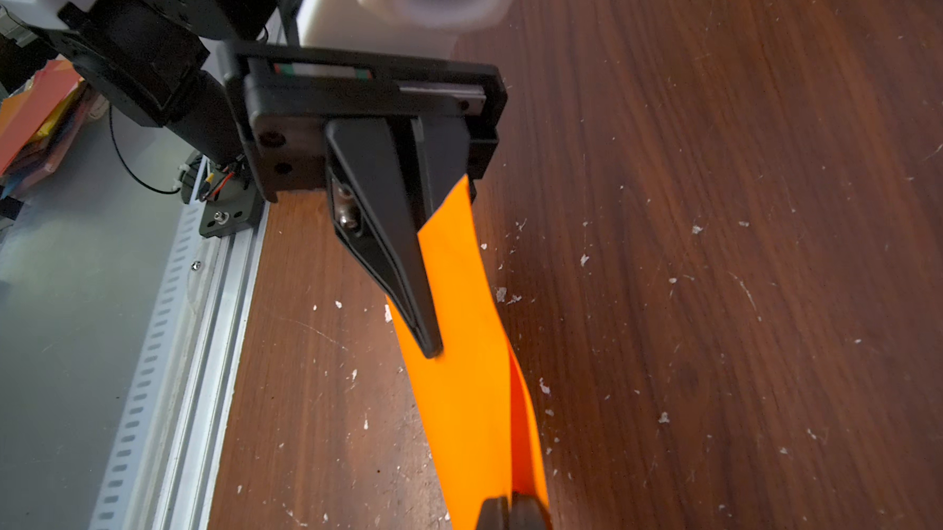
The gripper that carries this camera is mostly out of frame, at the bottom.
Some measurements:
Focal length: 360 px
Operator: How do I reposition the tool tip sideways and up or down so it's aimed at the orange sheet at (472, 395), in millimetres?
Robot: 7 mm left and 20 mm up, roughly.
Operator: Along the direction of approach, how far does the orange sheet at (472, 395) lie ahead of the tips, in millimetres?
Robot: 23 mm more.
